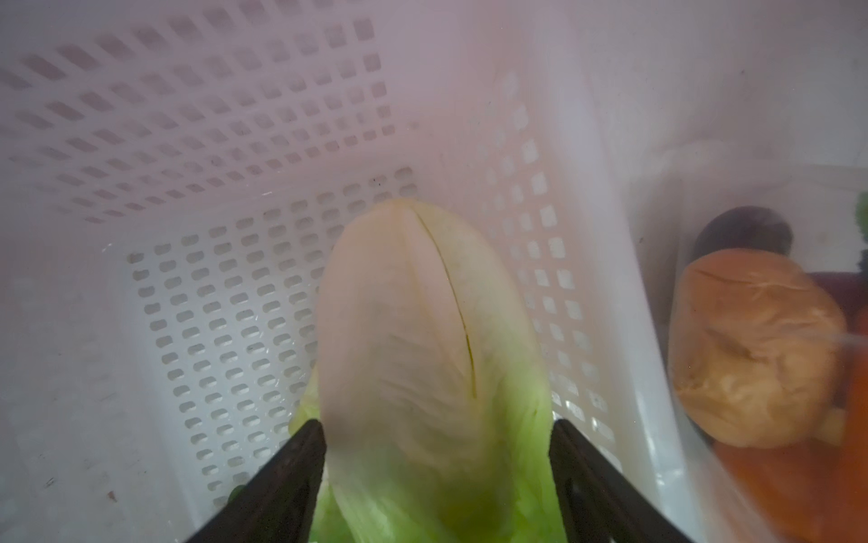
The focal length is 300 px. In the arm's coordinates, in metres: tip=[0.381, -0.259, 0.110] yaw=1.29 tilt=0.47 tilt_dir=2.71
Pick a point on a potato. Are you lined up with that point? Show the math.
Potato: pixel (752, 347)
Going straight down, the gripper lands at: (421, 353)
Offset right in the picture ≈ 0.138 m
Offset up in the picture ≈ 0.018 m
Picture right, in the arm's axes = (cos(yaw), sin(yaw)) = (cos(1.29), sin(1.29)) = (0.277, 0.961)
Picture up, in the arm's axes = (-sin(yaw), cos(yaw)) = (-0.961, 0.277)
Move = offset right × picture right + offset up × picture up = 0.138 × (0.277, 0.961) + 0.018 × (-0.961, 0.277) = (0.021, 0.138) m
Goal = tip + move = (0.381, -0.259) + (0.021, 0.138) = (0.402, -0.121) m
Distance to move = √(0.021² + 0.138²) = 0.140 m
Lined up (within 0.02 m)? 0.140 ≥ 0.02, so no
